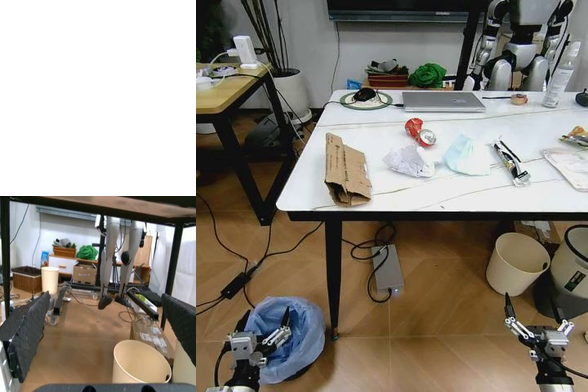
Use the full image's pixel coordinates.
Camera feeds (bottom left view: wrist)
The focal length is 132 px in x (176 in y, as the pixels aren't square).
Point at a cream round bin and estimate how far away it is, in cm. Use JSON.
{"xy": [141, 362], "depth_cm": 63.9}
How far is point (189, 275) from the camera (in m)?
1.58
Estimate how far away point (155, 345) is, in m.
0.75
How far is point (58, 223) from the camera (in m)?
2.46
